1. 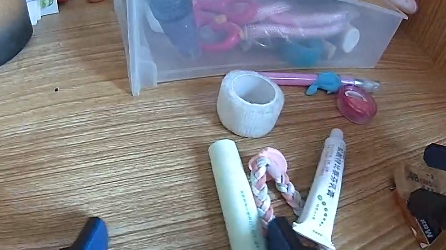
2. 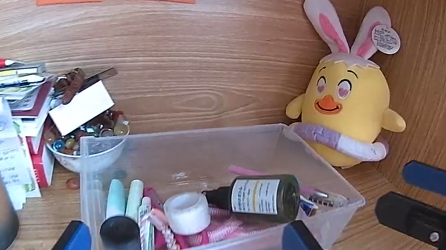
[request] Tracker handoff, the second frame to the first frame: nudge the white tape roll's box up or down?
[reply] up
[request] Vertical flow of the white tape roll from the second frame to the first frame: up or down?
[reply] up
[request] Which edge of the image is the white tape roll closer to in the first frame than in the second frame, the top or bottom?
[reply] top
